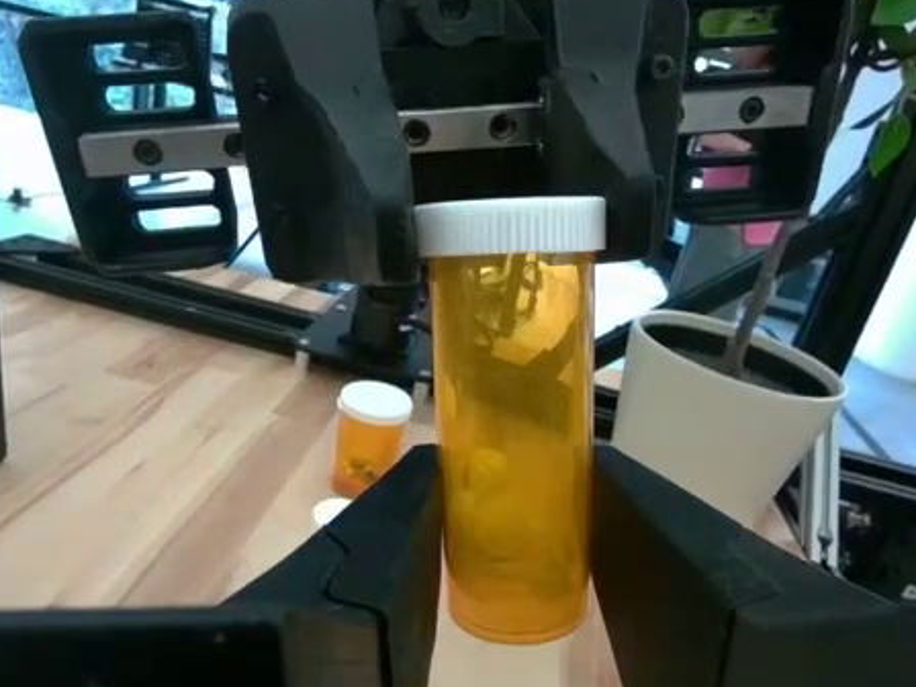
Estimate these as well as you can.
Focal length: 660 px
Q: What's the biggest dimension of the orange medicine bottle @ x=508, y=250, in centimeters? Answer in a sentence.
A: The real-world length of the orange medicine bottle @ x=508, y=250 comes to approximately 6.3 cm.
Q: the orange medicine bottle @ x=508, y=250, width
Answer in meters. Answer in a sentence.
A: To grasp the orange medicine bottle @ x=508, y=250, the gripper must open about 0.022 m.
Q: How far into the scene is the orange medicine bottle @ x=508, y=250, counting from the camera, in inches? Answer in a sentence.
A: From the lens, the orange medicine bottle @ x=508, y=250 is about 3.5 in away.
